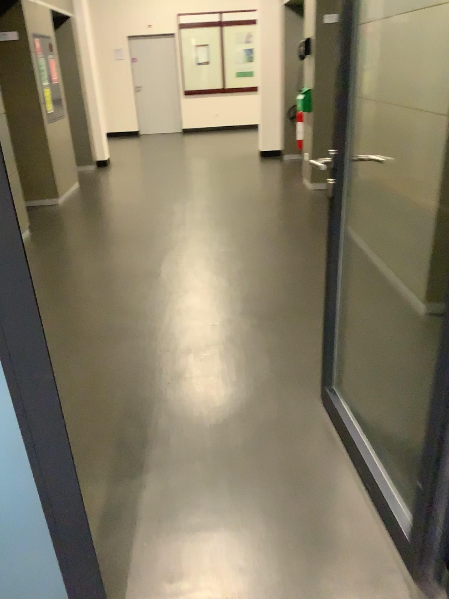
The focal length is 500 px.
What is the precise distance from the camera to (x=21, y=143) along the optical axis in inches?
184

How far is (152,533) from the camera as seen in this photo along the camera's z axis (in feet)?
5.32

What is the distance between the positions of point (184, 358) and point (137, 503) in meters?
0.97

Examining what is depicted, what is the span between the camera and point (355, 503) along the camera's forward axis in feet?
5.56

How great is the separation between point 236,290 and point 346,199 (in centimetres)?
166

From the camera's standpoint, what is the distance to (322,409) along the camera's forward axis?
7.01ft

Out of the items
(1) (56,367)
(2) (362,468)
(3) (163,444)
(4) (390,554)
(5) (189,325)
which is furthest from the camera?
(5) (189,325)

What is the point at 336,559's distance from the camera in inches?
59.1

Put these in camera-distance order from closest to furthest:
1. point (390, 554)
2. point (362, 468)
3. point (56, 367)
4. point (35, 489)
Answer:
point (35, 489)
point (390, 554)
point (362, 468)
point (56, 367)

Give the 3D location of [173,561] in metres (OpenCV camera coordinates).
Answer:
(-0.15, 0.82, 1.52)

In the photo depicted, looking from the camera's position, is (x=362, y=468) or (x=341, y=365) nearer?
(x=362, y=468)

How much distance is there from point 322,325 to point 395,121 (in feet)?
5.93

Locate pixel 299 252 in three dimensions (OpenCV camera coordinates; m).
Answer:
(0.61, -0.32, 3.98)

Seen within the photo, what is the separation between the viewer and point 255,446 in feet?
6.47

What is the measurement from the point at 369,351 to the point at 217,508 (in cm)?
128

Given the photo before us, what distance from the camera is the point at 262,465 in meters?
1.88

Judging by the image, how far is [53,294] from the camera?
11.4 feet

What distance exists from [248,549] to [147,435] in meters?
0.68

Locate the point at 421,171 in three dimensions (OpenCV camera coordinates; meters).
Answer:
(1.12, -0.69, 2.82)

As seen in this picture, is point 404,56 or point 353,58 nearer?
point 353,58

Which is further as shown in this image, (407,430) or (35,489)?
(407,430)

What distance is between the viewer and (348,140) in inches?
65.1

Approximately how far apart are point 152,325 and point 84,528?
6.13 ft
